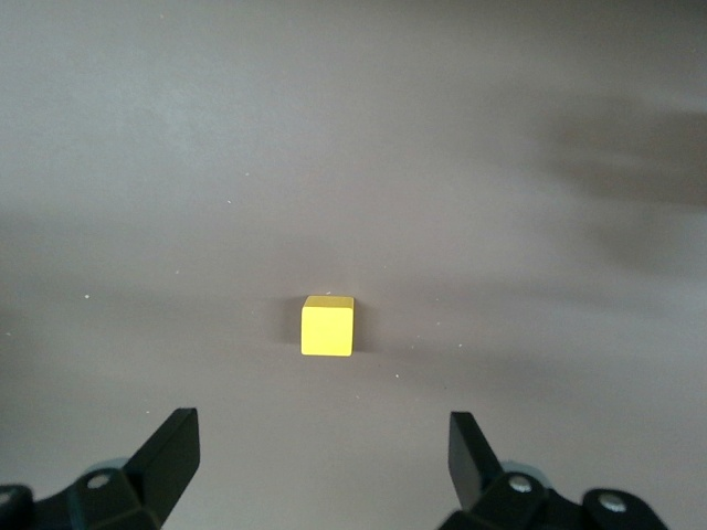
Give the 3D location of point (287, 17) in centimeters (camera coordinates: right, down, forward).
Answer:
(-6.7, -24.4, 41.4)

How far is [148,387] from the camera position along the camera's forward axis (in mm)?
484

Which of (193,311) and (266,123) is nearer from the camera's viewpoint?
(266,123)

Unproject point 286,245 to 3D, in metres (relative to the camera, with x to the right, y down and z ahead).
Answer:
(-0.074, -0.022, 0.454)

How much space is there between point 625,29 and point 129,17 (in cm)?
48.6

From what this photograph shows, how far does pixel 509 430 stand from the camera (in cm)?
49.0

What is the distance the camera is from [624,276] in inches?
17.99

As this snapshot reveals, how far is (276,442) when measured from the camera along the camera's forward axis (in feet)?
1.624

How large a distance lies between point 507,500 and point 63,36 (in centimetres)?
53.6

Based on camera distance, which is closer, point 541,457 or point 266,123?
point 266,123

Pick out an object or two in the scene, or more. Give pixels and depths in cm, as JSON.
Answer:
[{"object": "yellow block", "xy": [327, 327], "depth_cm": 41.7}]

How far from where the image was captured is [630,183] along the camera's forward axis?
17.31 inches

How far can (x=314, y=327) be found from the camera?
16.42 inches

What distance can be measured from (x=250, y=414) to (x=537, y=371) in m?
0.329

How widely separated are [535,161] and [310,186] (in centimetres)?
23.2

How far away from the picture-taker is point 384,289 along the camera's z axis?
46.2 cm

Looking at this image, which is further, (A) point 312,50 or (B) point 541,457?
(B) point 541,457

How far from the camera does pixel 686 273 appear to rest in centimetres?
45.6
